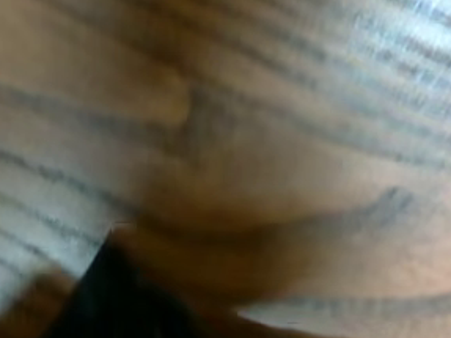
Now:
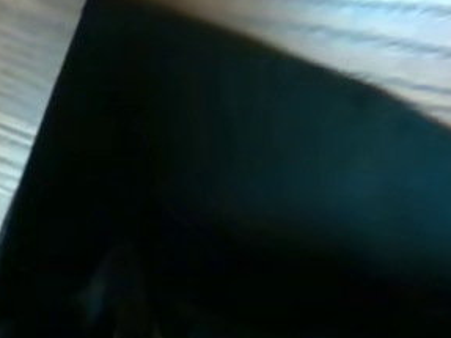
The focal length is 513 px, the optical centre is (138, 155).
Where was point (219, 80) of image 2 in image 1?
out of view
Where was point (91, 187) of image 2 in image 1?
out of view
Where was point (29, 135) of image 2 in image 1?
out of view
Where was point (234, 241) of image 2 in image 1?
out of view
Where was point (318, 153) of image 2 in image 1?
out of view
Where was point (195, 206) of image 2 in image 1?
out of view
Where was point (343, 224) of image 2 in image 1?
out of view
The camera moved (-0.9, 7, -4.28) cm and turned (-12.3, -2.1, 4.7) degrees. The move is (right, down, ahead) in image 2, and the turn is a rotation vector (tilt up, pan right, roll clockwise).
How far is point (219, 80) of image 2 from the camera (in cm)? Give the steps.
Same point in image 1: out of view, so can't triangulate
Depth: about 16.4 cm
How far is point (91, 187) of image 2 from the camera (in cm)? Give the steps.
Same point in image 1: out of view, so can't triangulate
Depth: about 18.9 cm
